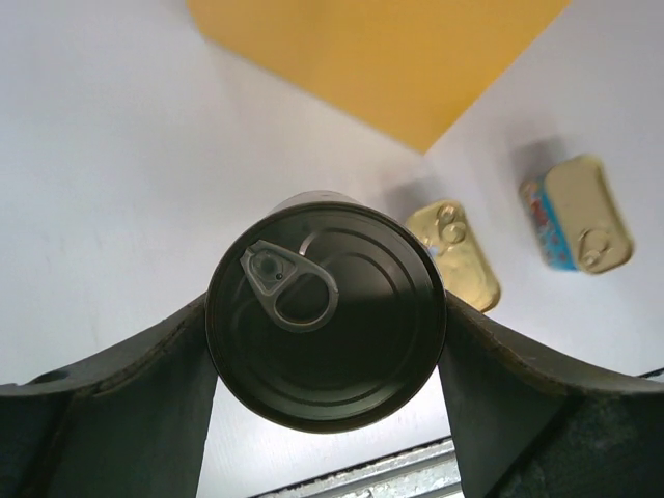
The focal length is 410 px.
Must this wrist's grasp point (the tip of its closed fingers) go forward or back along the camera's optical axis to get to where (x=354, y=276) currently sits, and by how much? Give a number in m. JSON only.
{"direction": "back", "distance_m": 0.026}

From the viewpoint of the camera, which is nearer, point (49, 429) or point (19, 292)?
point (49, 429)

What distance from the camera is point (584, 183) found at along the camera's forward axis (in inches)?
13.57

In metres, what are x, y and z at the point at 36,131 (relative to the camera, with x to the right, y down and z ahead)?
(-0.276, -0.110, 0.370)

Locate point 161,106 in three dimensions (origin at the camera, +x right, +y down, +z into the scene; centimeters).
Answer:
(-16.3, -13.5, 37.7)

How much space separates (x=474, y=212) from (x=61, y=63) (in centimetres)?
41.5

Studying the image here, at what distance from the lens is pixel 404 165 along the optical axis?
1.270ft

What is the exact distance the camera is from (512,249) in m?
0.389

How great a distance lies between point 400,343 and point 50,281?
368mm

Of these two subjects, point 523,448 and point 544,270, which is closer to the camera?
point 523,448

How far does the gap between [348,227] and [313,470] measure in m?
0.326

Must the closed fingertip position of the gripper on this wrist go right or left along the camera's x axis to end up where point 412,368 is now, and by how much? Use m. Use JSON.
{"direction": "right", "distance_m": 0.026}

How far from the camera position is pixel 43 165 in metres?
0.369

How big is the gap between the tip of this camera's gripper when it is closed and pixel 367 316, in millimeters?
27

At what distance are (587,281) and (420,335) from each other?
13.63 inches

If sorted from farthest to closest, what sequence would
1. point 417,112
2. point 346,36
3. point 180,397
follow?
1. point 417,112
2. point 346,36
3. point 180,397

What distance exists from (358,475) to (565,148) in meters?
0.373

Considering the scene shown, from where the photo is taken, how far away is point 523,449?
7.4cm

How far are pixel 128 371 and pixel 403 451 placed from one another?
354 mm

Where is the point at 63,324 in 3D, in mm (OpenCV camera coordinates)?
(-246, 68, 363)

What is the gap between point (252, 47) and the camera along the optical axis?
34.9 centimetres

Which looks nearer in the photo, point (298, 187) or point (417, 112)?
point (417, 112)

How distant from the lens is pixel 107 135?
373 mm

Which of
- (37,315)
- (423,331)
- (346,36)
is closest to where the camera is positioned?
(423,331)

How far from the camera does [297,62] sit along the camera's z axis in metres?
0.335

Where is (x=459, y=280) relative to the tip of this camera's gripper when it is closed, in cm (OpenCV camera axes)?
(10.5, 0.7, 18.6)

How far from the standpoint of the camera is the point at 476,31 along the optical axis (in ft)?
0.665
